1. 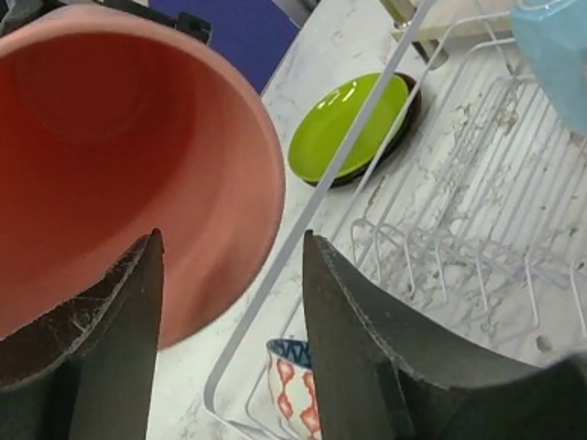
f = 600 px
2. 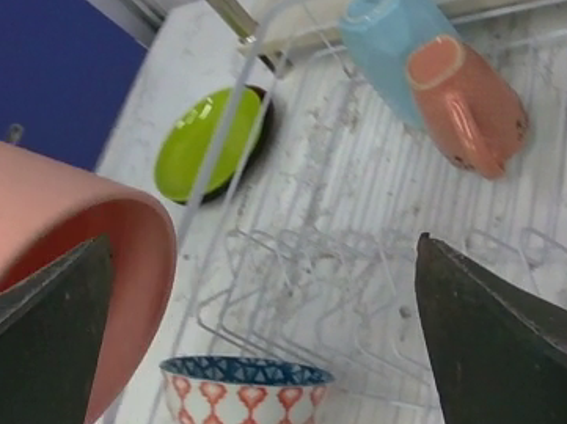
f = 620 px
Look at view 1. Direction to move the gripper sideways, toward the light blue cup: right.
